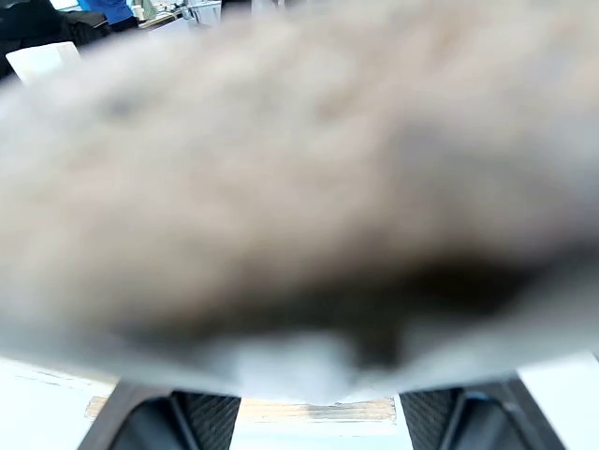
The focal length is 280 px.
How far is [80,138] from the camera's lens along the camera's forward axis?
89 millimetres

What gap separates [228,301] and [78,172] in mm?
63

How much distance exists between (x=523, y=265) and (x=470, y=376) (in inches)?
1.17

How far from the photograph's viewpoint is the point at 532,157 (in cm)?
7.1

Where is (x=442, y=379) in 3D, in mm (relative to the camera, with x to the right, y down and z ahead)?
(33, 33, 69)

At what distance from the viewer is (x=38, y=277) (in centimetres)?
6.5

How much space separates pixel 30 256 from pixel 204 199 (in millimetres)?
43

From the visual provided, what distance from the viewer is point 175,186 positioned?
2.96 inches

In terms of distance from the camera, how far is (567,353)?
6.5 centimetres

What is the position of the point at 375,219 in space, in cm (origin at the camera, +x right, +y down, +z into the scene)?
(1.6, -0.5, 6.5)

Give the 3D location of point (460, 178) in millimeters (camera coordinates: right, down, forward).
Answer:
(37, -16, 69)

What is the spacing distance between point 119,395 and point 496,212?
9.1 centimetres

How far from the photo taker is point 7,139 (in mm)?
92

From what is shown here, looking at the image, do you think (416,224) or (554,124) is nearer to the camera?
(416,224)

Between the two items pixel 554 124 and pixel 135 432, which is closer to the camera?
pixel 135 432

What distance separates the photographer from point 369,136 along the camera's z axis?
3.52 inches

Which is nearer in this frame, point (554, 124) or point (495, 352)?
point (495, 352)

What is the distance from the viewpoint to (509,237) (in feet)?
0.198

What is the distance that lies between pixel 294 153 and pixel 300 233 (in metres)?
0.026

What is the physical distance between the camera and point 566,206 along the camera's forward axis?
0.205 feet

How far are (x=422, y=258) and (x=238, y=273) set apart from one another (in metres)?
0.040
